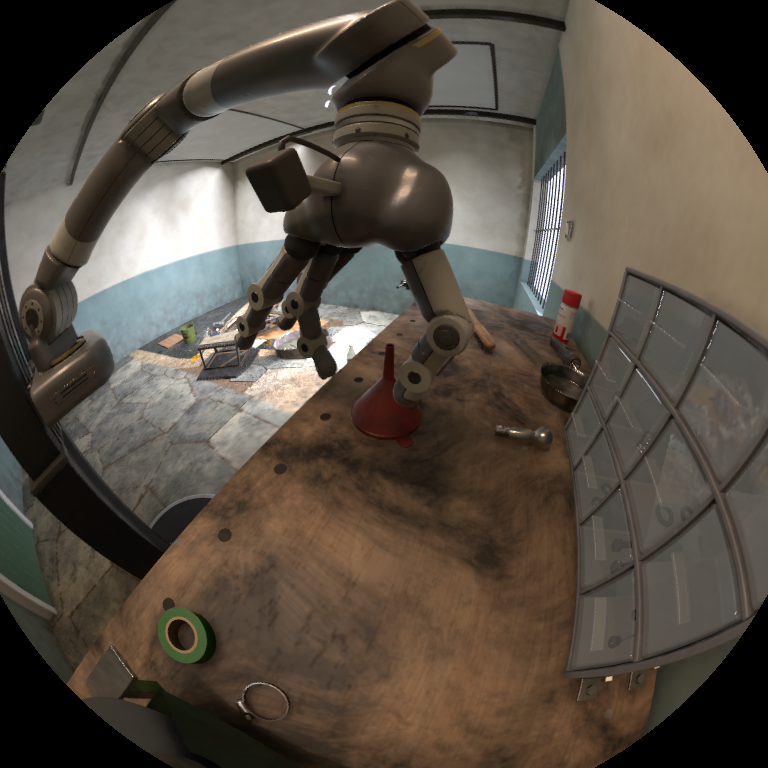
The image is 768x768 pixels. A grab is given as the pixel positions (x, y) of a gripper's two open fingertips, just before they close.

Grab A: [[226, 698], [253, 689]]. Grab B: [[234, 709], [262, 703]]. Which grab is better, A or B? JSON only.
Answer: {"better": "B", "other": "slips"}

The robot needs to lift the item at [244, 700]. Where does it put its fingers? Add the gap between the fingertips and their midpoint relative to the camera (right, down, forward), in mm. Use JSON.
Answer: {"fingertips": [[234, 711], [262, 702]], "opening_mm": 34, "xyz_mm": [-119, 283, 76]}

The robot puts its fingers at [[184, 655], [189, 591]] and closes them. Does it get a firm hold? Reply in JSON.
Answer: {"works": false, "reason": "finger_hits_object"}

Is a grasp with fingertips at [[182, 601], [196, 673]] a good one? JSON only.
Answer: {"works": true}

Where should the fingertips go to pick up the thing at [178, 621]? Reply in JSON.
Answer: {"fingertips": [[190, 601], [190, 672]]}

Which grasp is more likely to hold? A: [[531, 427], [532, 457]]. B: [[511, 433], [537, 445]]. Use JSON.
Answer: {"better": "A", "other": "too_narrow"}

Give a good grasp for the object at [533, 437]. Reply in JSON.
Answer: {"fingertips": [[509, 424], [528, 455]]}

